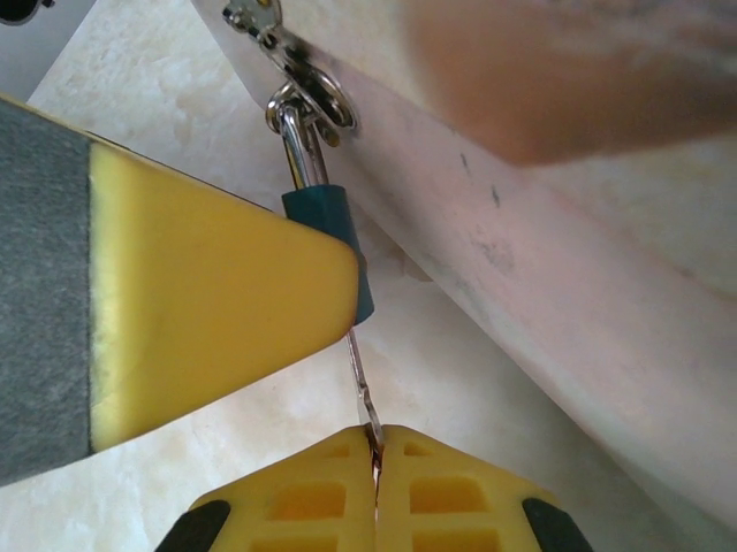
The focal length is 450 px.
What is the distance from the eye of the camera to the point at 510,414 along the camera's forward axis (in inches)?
5.13

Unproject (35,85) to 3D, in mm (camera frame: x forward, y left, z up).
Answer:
(515, 384, 225)

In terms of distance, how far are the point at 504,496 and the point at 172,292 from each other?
53mm

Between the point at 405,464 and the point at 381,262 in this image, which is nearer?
the point at 405,464

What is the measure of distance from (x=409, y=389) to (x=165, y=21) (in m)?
0.37

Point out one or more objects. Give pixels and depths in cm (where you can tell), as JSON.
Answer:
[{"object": "key", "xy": [359, 381]}, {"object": "padlock", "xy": [324, 212], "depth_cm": 8.1}]

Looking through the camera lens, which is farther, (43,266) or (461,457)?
(461,457)

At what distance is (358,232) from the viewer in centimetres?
18.3

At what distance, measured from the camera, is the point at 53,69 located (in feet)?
1.49

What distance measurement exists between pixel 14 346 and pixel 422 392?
11.5 centimetres

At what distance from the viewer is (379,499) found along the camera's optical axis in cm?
6.4

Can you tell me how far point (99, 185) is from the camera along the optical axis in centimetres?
4.9

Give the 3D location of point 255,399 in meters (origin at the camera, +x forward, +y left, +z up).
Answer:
(0.177, 0.045, -0.047)

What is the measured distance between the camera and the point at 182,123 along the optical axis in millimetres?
285

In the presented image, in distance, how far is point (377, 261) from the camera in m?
0.17

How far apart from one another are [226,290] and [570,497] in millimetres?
107

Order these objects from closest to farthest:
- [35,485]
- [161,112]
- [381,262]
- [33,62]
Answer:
[381,262] → [35,485] → [161,112] → [33,62]

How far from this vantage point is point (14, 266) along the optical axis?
0.161ft
